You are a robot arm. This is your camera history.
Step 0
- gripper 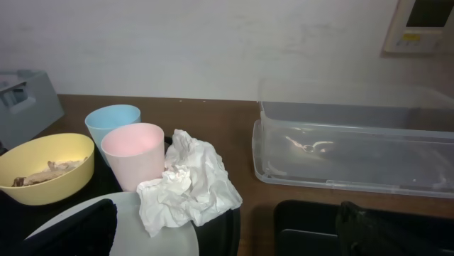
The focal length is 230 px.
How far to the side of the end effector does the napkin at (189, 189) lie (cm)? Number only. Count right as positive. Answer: -4.5
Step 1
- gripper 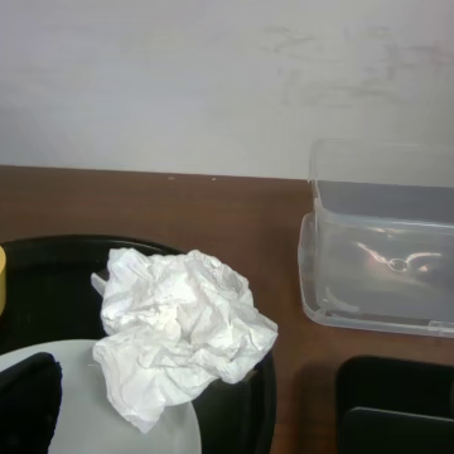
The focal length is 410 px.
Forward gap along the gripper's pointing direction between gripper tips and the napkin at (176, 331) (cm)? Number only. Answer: 15.1
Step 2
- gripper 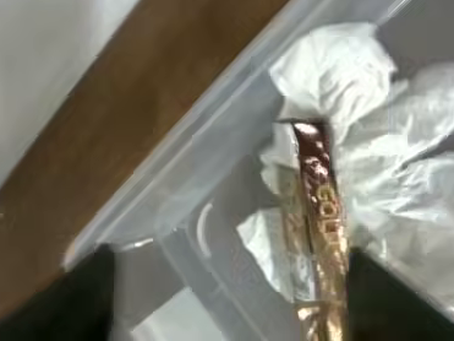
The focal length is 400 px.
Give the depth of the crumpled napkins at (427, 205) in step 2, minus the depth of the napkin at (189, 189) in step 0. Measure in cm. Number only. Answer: -6.1
